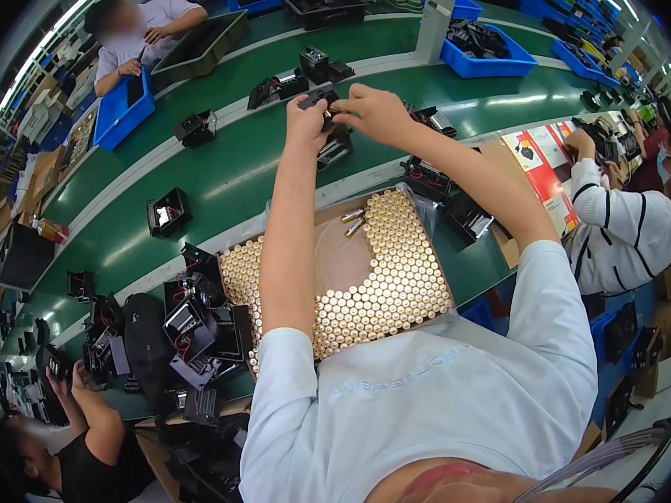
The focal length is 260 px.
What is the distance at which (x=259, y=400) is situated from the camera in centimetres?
24.9

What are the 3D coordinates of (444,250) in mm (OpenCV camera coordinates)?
(224, -3, 496)

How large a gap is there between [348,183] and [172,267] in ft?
1.471

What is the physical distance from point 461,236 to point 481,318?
2.265 feet

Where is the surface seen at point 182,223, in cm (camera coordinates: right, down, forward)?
(-35.8, -6.8, 52.5)

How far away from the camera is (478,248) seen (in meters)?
0.485

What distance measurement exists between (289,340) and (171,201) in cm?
48.7

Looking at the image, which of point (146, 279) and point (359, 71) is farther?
point (359, 71)

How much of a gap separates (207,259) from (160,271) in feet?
0.678

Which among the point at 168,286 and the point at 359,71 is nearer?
the point at 168,286

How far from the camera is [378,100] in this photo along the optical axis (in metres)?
0.336

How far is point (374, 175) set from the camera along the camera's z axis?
53.1 cm

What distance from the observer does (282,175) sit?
375mm

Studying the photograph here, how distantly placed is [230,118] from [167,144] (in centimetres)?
19.7

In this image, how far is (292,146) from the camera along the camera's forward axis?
0.374 metres

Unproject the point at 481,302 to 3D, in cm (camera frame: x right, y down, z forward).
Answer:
(61.8, 21.5, 95.0)

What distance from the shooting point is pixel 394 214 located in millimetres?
456

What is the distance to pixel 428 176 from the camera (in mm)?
469

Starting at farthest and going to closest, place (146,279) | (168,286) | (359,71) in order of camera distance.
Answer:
(359,71), (146,279), (168,286)

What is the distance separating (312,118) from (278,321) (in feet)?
1.044

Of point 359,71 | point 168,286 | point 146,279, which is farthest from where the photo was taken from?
point 359,71

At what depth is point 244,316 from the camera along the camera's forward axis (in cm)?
42.5
